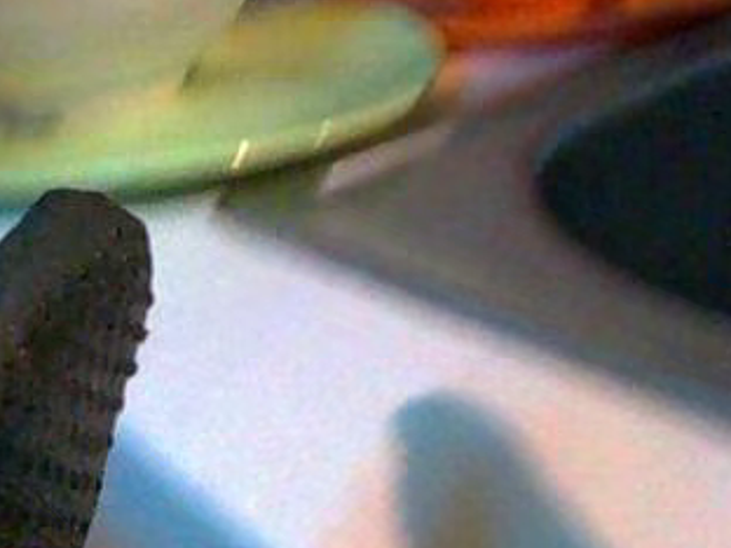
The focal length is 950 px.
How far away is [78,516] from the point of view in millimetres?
84

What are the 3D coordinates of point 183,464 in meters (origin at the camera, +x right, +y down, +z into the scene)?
(-0.032, 0.033, 0.174)

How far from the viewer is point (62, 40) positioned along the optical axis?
0.305 metres

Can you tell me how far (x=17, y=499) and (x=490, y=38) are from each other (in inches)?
14.02

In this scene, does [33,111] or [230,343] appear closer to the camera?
[230,343]

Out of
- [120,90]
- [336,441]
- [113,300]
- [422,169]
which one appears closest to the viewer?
[113,300]

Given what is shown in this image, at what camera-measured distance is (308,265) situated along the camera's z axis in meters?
0.230

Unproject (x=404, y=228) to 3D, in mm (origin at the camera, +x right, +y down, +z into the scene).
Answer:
(10, -12, 241)

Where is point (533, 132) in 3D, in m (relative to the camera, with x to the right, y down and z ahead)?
(0.055, -0.046, 0.300)

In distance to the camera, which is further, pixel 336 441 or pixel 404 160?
pixel 404 160

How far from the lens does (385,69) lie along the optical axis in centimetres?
34.5

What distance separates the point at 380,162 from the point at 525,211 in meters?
0.056

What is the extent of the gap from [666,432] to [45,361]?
0.370 ft

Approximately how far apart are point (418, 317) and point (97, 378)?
0.121 m

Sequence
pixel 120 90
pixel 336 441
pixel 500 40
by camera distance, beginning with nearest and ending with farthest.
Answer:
1. pixel 336 441
2. pixel 120 90
3. pixel 500 40

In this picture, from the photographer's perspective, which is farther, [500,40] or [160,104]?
[500,40]

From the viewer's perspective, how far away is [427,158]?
0.933 feet

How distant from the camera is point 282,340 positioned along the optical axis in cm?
20.2

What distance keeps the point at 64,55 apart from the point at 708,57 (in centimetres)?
24.6

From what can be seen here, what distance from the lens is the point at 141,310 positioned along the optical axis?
0.098 m

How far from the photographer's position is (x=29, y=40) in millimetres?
306

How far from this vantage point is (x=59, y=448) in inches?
3.11

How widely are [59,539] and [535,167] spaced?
8.91 inches
